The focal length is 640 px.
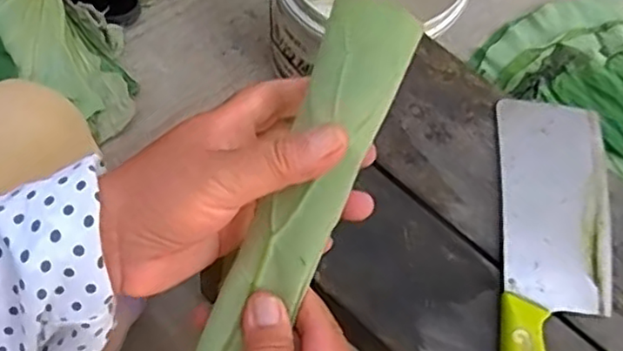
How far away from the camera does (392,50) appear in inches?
11.97

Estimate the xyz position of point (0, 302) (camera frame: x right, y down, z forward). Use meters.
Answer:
(-0.148, 0.061, 0.280)

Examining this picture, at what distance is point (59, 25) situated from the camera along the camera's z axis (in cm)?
102.7

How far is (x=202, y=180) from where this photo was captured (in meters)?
0.289

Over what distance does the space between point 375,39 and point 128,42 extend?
0.916m

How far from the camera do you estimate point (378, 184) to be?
558 millimetres

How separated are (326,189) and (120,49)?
0.901 metres

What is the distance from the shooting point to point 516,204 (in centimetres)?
56.3

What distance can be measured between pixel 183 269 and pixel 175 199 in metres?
0.055

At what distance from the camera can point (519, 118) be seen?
1.972ft

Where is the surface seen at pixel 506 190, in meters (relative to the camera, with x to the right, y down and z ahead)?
(0.153, 0.014, 0.566)

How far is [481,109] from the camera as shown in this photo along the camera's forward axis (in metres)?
0.599

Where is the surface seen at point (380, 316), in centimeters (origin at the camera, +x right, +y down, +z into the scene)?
(5.0, 11.0, 50.8)

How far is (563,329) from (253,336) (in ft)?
1.003

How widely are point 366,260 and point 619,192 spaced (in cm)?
22.6

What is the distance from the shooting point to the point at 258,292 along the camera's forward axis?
33.3 cm

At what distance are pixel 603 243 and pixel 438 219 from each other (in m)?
0.127

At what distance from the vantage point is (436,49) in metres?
0.620
